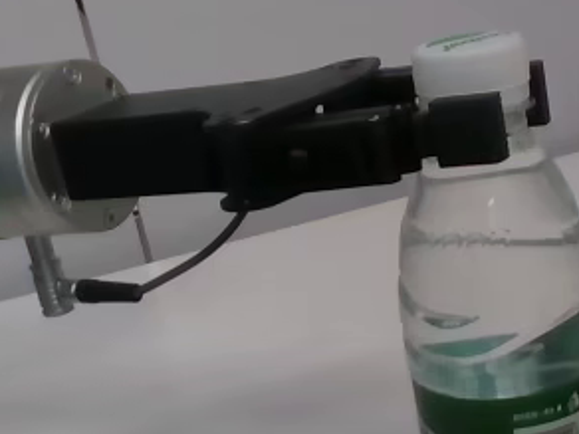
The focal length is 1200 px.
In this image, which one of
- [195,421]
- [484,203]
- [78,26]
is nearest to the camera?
[484,203]

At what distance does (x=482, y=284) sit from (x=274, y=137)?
7.4 centimetres

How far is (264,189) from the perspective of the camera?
340 millimetres

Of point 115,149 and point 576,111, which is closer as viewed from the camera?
point 115,149

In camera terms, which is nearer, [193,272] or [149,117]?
[149,117]

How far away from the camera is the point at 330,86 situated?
35.2 centimetres

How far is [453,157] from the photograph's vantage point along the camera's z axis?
33.3cm

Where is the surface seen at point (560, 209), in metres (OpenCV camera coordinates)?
(0.080, -0.003, 0.349)

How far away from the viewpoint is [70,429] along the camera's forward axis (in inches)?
23.53

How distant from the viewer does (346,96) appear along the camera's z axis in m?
0.352

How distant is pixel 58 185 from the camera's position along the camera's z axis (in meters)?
0.375

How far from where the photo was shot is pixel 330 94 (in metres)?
0.348

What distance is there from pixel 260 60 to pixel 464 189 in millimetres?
468

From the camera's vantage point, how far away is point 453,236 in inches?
13.65

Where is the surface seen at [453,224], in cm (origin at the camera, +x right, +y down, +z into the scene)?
(4.7, 0.2, 34.6)

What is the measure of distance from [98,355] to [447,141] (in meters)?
0.387

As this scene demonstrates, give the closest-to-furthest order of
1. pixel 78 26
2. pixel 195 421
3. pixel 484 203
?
pixel 484 203 → pixel 195 421 → pixel 78 26

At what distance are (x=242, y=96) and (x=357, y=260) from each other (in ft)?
1.274

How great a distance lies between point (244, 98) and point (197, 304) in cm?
37.5

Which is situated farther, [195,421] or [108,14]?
[108,14]

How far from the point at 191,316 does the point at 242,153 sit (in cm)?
38.1

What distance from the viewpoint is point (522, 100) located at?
1.090ft

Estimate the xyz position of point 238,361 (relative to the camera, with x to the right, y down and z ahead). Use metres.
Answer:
(-0.027, 0.076, 0.636)
